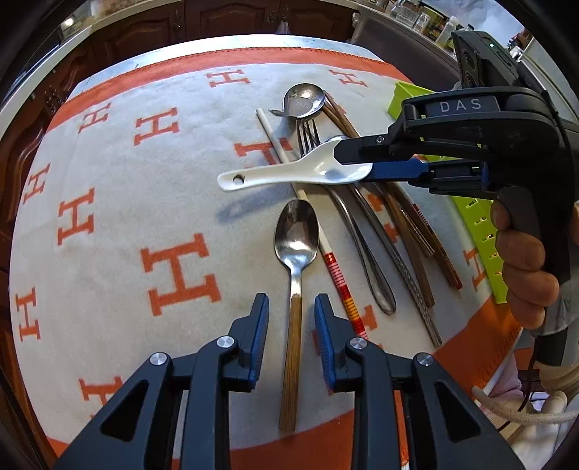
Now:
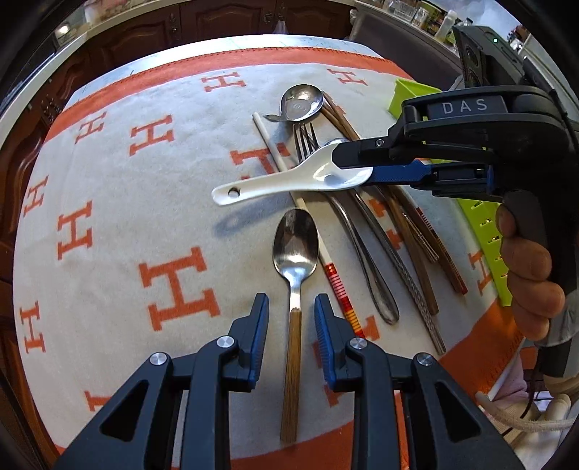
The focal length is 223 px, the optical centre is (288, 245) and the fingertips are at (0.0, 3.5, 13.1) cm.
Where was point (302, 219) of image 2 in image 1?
[303, 208]
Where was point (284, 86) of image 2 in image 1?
[287, 84]
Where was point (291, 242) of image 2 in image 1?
[293, 230]
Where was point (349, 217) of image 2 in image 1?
[348, 210]
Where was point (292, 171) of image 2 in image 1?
[294, 163]
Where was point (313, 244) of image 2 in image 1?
[314, 233]
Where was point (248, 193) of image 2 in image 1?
[252, 181]
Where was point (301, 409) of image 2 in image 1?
[300, 397]
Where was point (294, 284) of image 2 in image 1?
[294, 272]
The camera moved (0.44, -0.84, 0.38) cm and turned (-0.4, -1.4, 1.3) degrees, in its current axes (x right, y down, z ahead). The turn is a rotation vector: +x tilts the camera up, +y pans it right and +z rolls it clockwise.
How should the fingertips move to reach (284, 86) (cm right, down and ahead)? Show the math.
Same point in image 1: (287, 84)
Lens distortion: too large to triangulate
Estimated depth ≈ 21.2 cm
Right of the camera ≈ -0.4 cm
Down from the camera ≈ -18.6 cm
Offset = (right, down, depth) - fingertips = (-0.4, -18.6, 21.2) - (0.0, 3.5, 13.1) = (-0.4, -22.1, 8.1) cm
If I closed now, would that point be between the fingertips? no
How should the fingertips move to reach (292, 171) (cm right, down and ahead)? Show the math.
Same point in image 1: (294, 163)
Lens distortion: small
Without the rotation = (294, 163) rotated by (0.4, 1.4, -1.3) degrees = (298, 161)
Parallax in y = 161 - 171 = -10 px
Pixels from centre = 161 - 245 = -84 px
Depth = (focal length · move down - pixels from centre · move ahead) / parallax = (223 · (-0.84) - (-84) · 0.38) / (-10) = (-187.32 - (-31.92)) / (-10) = -155.4 / (-10) = 15.5 cm
Right of the camera ≈ 0.3 cm
Down from the camera ≈ -5.4 cm
Offset = (right, down, depth) - fingertips = (0.3, -5.4, 15.5) - (0.0, 3.5, 13.1) = (0.3, -8.9, 2.4) cm
If I closed now, would that point be between the fingertips? no
